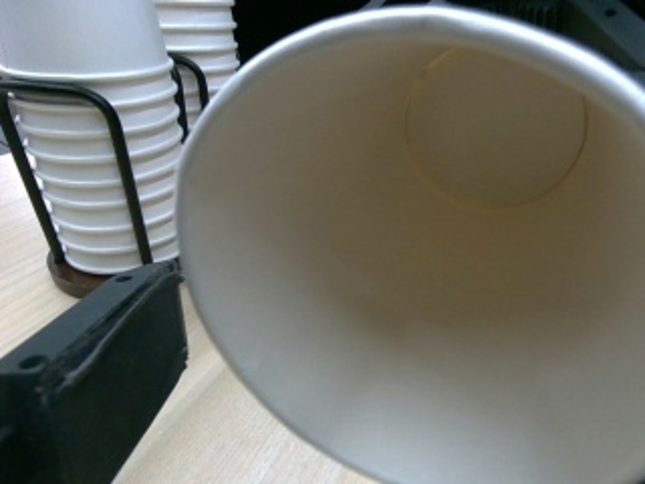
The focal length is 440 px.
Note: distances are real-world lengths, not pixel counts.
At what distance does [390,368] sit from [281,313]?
2.6cm

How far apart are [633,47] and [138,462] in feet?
0.786

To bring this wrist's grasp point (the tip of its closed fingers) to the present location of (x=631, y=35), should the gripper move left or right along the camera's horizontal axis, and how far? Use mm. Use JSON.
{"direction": "right", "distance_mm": 71}

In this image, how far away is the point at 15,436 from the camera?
5.4 cm

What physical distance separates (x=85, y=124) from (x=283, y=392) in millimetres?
214

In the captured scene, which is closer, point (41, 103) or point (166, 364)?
point (166, 364)

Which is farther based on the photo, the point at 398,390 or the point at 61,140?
the point at 61,140

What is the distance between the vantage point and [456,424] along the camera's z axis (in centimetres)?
8.0

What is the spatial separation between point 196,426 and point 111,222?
0.429 ft

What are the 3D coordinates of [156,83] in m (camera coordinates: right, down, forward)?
(-0.092, -0.088, 0.252)

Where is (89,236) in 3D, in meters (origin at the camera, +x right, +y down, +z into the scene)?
(-0.138, -0.003, 0.272)

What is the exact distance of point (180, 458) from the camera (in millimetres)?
196

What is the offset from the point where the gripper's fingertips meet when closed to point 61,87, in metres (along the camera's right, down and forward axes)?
(-0.148, -0.084, 0.114)

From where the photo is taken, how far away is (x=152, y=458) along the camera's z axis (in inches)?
7.73

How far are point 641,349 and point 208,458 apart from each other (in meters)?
0.185

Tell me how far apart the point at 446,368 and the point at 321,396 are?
26 millimetres

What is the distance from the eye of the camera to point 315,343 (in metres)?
0.088

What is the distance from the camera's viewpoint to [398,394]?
8.7cm

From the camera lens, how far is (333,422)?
0.270 feet

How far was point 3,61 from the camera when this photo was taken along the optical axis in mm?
239

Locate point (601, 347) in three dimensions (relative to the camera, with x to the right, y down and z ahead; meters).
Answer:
(0.045, 0.017, 0.066)

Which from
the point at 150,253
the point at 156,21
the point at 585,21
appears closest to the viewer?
the point at 585,21

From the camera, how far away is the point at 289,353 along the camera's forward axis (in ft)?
0.275

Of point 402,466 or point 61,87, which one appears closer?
point 402,466

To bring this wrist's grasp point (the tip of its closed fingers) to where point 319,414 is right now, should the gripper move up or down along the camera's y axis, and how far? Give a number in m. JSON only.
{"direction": "down", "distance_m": 0.025}

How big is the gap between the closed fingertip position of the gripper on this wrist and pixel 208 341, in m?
0.174

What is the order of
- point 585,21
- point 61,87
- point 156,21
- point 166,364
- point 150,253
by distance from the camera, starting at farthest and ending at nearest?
point 150,253 → point 156,21 → point 61,87 → point 585,21 → point 166,364
